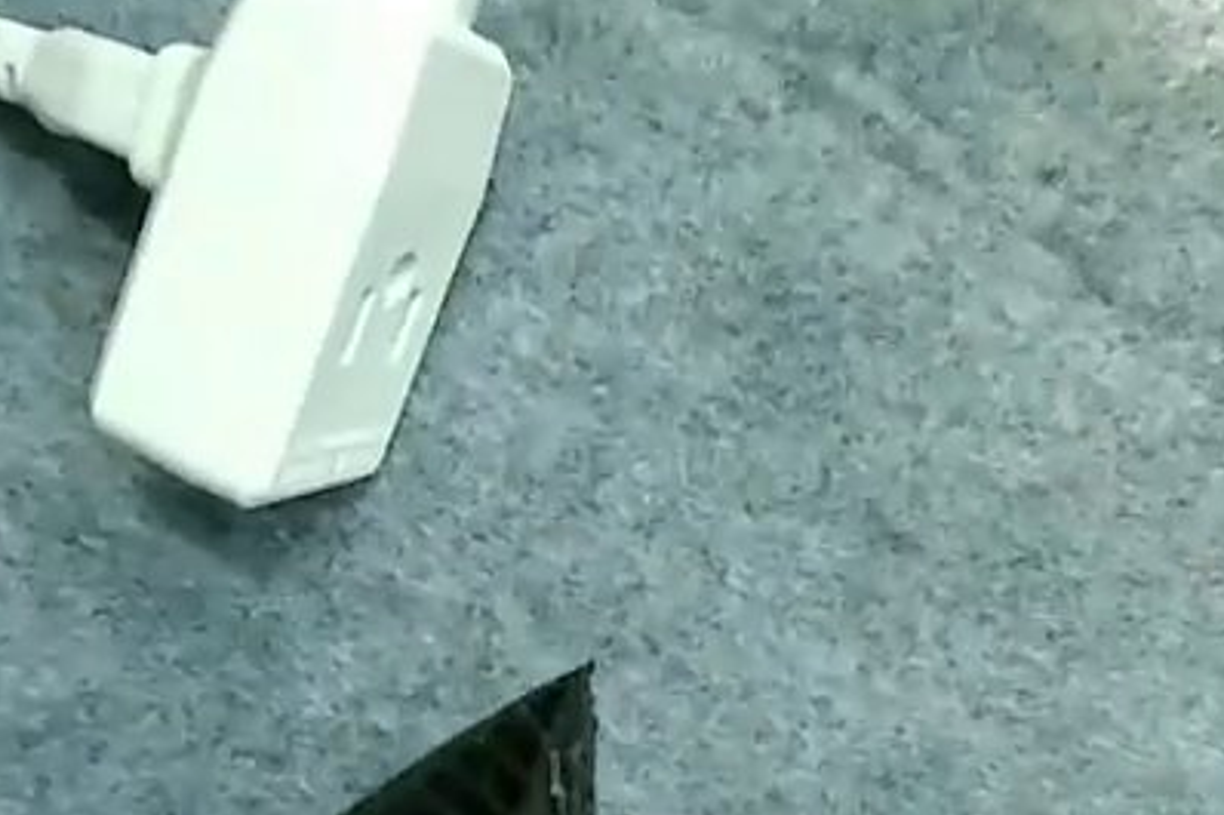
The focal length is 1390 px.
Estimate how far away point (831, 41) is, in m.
0.144
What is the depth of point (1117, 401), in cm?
15.1
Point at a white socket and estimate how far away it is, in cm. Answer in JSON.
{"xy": [306, 182], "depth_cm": 12.3}
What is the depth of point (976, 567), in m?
0.156
